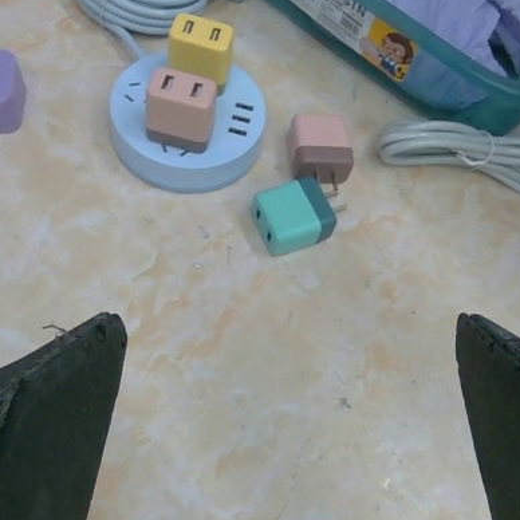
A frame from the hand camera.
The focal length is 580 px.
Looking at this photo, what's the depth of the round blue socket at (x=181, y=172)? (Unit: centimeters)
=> 38.3
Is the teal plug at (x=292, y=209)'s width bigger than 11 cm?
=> no
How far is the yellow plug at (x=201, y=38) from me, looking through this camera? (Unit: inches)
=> 14.7
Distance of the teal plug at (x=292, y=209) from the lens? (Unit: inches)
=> 15.0
